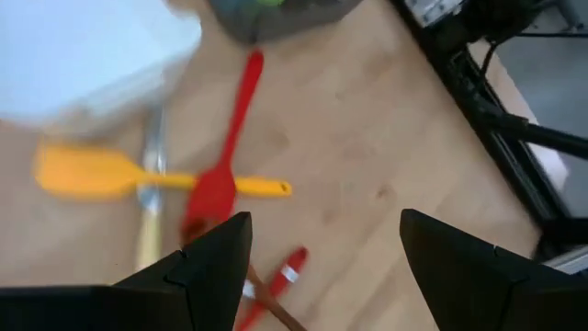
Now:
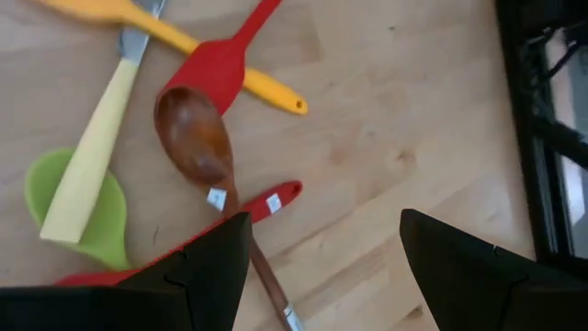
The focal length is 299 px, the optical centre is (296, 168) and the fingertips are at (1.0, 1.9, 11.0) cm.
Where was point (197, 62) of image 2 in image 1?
[201, 193]
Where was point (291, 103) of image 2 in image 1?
[277, 189]
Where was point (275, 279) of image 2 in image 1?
[300, 326]
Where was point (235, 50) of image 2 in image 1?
[223, 170]
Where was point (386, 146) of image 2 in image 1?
[365, 191]
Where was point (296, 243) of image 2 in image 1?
[316, 300]
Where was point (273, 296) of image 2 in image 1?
out of view
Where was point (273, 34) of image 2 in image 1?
[246, 143]
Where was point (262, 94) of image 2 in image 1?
[252, 192]
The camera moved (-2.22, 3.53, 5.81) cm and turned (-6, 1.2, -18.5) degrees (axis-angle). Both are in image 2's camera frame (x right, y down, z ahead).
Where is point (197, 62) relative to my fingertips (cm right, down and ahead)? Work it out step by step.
In image 1: (201, 193)
Lens distortion: small
Corrected for the turn = (201, 193) rotated by (6, -1.2, 18.5) degrees = (196, 130)
Shift in y = 130 - 62 = 68 px
Pixels from centre = 130 - 168 = -38 px
Depth = (focal length · move down - pixels from centre · move ahead) / shift = (299 · 3.53 - (-38) · 5.81) / 68 = (1055.47 - (-220.78)) / 68 = 1276.25 / 68 = 18.8 cm
Right of the camera = (x - centre x) · depth / focal length = (197 - 296) · 18.8 / 299 = -6.2 cm
Down from the camera = (y - centre y) · depth / focal length = (62 - 168) · 18.8 / 299 = -6.7 cm
From the fingertips = (right, down, depth) - fingertips = (-6.2, -6.7, 18.8) - (1.0, 1.9, 11.0) = (-7.2, -8.6, 7.8) cm
Is that point where the fingertips would close? no
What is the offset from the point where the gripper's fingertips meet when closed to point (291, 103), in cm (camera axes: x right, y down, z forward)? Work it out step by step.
In image 1: (277, 189)
Lens distortion: small
Corrected for the turn = (277, 189) rotated by (6, -1.2, 18.5) degrees = (270, 150)
Shift in y = 150 - 103 = 47 px
Pixels from centre = 150 - 168 = -18 px
Depth = (focal length · move down - pixels from centre · move ahead) / shift = (299 · 3.53 - (-18) · 5.81) / 47 = (1055.47 - (-104.58)) / 47 = 1160.05 / 47 = 24.7 cm
Right of the camera = (x - centre x) · depth / focal length = (291 - 296) · 24.7 / 299 = -0.4 cm
Down from the camera = (y - centre y) · depth / focal length = (103 - 168) · 24.7 / 299 = -5.4 cm
From the fingertips = (right, down, depth) - fingertips = (-0.4, -5.4, 24.7) - (1.0, 1.9, 11.0) = (-1.4, -7.3, 13.7) cm
Is that point where the fingertips would close? no
